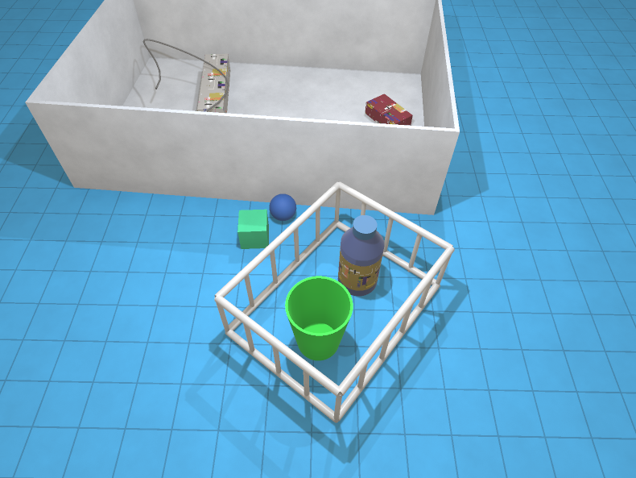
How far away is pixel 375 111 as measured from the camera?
0.882 meters

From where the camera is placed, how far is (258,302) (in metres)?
0.647

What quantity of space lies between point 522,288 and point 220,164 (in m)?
0.480

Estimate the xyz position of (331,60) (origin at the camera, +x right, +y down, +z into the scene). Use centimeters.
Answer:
(2.8, -37.8, 99.3)

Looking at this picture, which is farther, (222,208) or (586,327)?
(222,208)

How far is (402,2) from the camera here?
88.6 cm

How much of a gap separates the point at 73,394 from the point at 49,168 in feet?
1.402

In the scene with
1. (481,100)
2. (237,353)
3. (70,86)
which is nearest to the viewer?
(237,353)

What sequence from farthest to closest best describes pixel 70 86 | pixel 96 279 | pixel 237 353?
pixel 70 86, pixel 96 279, pixel 237 353

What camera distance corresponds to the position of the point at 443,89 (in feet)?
2.407

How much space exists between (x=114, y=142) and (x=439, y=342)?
1.799 feet

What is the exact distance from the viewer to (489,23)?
113.4 centimetres

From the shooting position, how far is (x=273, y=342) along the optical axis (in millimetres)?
518

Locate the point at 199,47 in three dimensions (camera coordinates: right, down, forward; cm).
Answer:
(-25.3, -40.6, 100.0)

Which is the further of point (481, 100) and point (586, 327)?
point (481, 100)

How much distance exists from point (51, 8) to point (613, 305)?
135.5 cm

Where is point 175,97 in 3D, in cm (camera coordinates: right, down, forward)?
(-28.4, -28.1, 93.9)

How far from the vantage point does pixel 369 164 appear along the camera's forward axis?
27.01 inches

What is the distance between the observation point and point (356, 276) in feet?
2.056

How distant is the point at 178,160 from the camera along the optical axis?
71.6cm

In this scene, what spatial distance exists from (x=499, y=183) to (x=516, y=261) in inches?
6.45

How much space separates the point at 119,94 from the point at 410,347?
0.718m

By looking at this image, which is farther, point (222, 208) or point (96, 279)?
point (222, 208)
